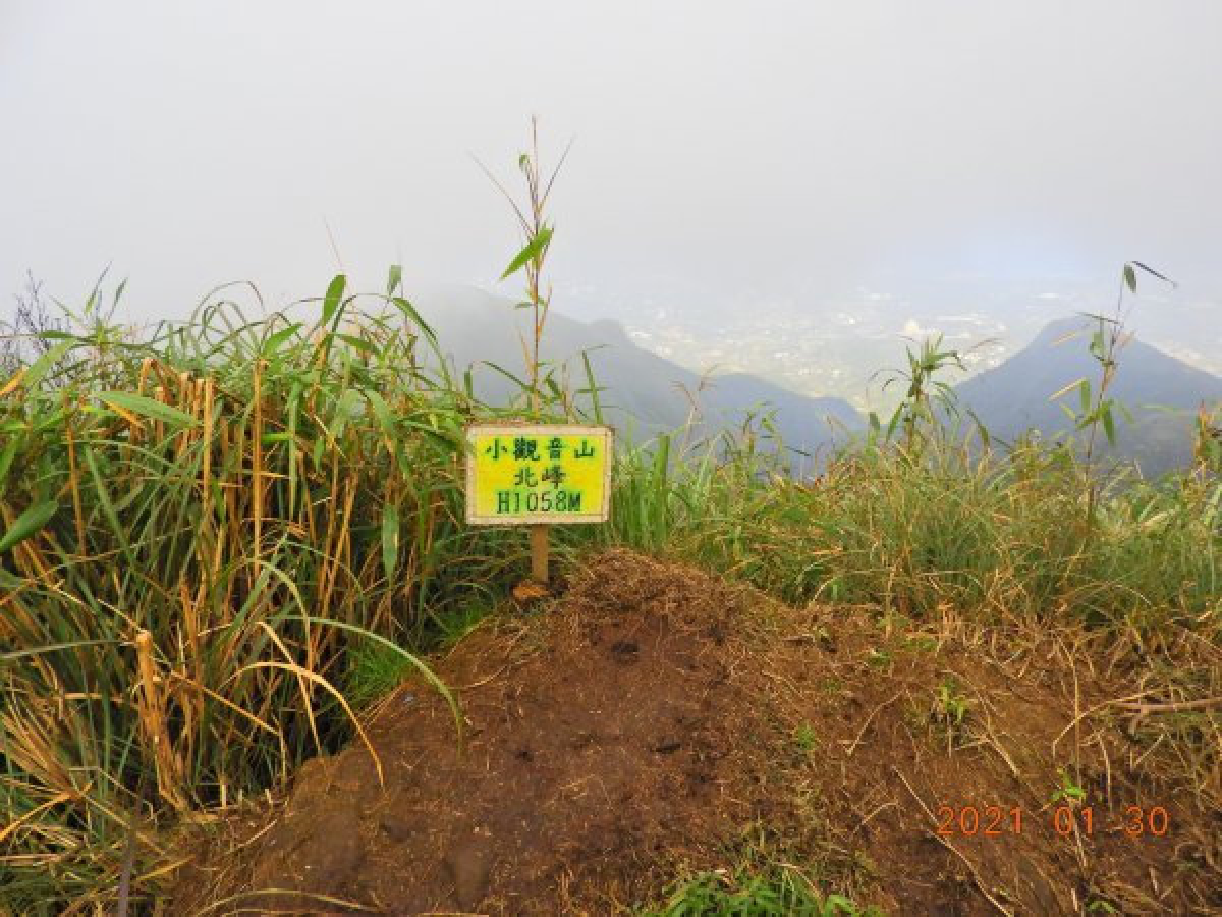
Input: The spot at (724, 732) and the yellow sign at (538, 475): distance? Use metres. Round it. Format: JSON
Output: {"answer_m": 0.7}
Input: Depth reading at the bamboo leaf at (390, 538)? Use metres. Round it. Format: JSON
Output: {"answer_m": 1.5}
Input: depth of the yellow sign at (538, 475)
Use metres. Round it. Format: JSON
Output: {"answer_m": 1.8}
Input: How far into the scene is the spot at (728, 714), counting from the camera? Use metres. Round it. Format: JSON
Output: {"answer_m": 1.5}
Input: Of the spot at (742, 724) and the spot at (1159, 569), which is a longer way from the camera? Format: JSON
Output: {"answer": "spot at (1159, 569)"}
Input: depth from camera for the spot at (724, 732)
Use metres. Round it. Format: JSON
Output: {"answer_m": 1.5}
